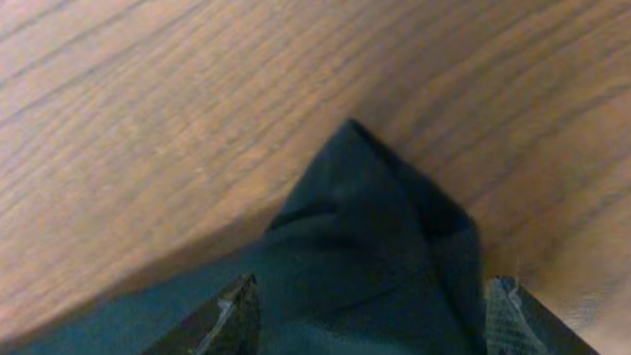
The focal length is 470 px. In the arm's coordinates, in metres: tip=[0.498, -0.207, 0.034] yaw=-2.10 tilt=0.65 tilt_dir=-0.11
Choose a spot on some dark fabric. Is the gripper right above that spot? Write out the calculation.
Dark fabric: pixel (364, 264)
Where the gripper would land: (416, 284)
Offset right in the picture ≈ -0.016 m
Offset up in the picture ≈ 0.005 m
Picture right, in the arm's axes = (cos(yaw), sin(yaw)) = (cos(-2.10), sin(-2.10)) = (-0.505, -0.863)
Picture up, in the arm's axes = (-sin(yaw), cos(yaw)) = (0.863, -0.505)
Move = offset right × picture right + offset up × picture up = -0.016 × (-0.505, -0.863) + 0.005 × (0.863, -0.505) = (0.012, 0.011) m
Target = tip + move = (0.498, -0.207) + (0.012, 0.011) = (0.510, -0.196) m
Length of the move = √(0.012² + 0.011²) = 0.016 m
Lined up (within 0.02 m)? 0.016 < 0.02, so yes
